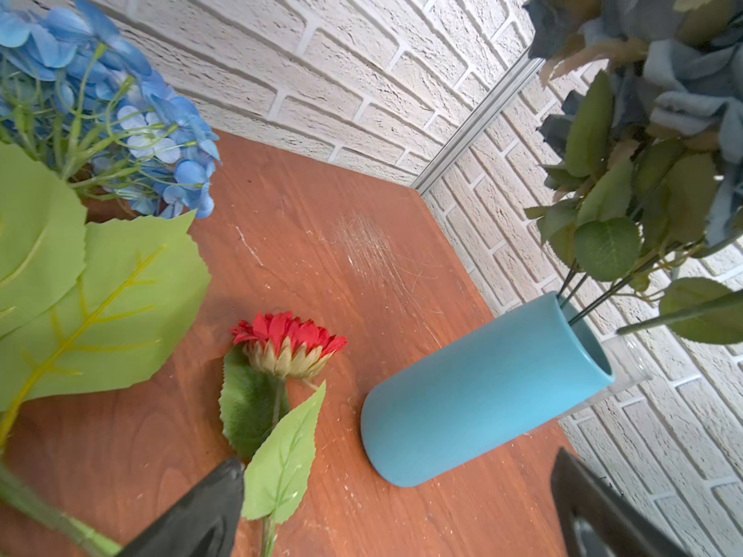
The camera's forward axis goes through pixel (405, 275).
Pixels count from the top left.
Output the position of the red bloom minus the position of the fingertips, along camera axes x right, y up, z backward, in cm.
(-8.6, 1.0, -14.9)
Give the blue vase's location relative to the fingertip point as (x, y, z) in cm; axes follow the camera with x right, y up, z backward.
(9.0, 0.1, -12.5)
